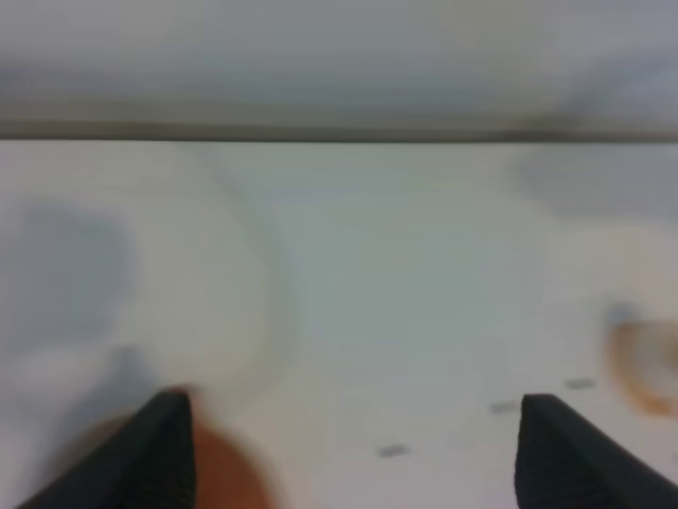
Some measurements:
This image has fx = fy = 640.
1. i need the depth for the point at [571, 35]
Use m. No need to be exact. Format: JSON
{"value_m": 0.48}
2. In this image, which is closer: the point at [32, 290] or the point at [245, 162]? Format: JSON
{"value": "point at [32, 290]"}
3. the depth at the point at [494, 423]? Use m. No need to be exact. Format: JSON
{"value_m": 0.11}
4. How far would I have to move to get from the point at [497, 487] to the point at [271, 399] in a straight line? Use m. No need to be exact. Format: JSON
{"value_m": 0.25}
